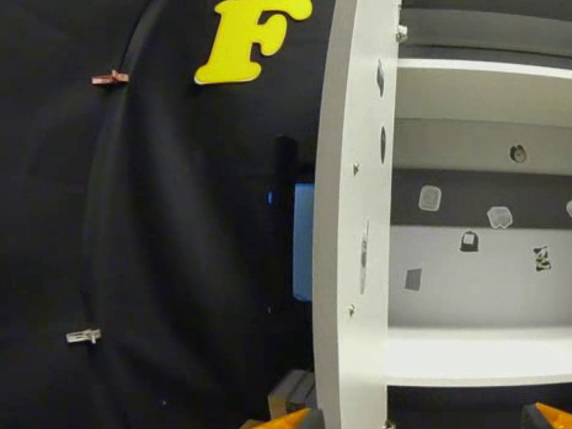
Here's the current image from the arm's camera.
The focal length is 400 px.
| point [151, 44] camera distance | 36 inches |
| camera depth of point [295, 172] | 32 inches |
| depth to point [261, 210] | 33 inches |
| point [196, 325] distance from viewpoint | 34 inches |
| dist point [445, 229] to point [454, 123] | 8 inches |
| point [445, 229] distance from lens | 24 inches |
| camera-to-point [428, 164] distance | 24 inches |
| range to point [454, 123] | 24 inches |
